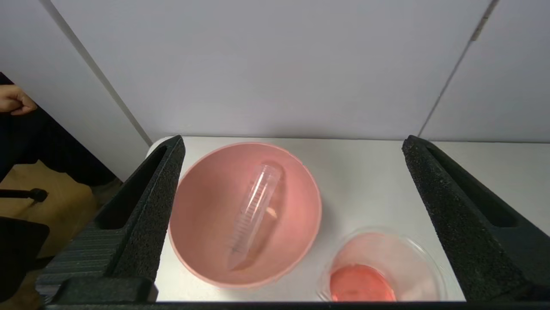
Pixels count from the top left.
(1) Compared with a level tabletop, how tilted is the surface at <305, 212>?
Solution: About 65 deg
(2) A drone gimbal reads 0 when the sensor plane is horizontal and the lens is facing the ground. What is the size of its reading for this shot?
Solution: About 32 deg
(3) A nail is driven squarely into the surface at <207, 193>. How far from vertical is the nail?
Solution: About 67 deg
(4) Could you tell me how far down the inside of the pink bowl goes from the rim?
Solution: About 7 cm
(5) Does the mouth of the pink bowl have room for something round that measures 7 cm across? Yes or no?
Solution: Yes
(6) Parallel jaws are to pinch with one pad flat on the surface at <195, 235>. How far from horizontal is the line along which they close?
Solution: About 22 deg
